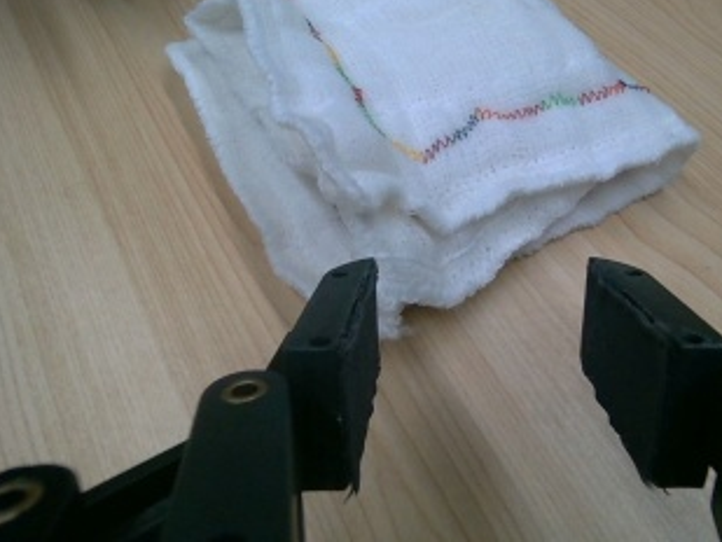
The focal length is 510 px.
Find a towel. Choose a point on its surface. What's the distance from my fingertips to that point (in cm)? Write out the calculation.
Where the fingertips would meet: pixel (478, 291), depth ≈ 11.2 cm
Towel: pixel (433, 134), depth ≈ 15.3 cm
Ahead = object depth - fingertip depth = 15.3 - 11.2 = 4.1 cm
Right of the fingertips ≈ -1.0 cm
Down from the fingertips ≈ -4.5 cm
Straight-line distance = √(ahead² + right² + down²) = √(4.1² + (-1.0)² + (-4.5)²) = 6.2 cm
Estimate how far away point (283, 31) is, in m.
0.158
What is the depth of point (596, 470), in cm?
13.4
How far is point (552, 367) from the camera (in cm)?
14.7
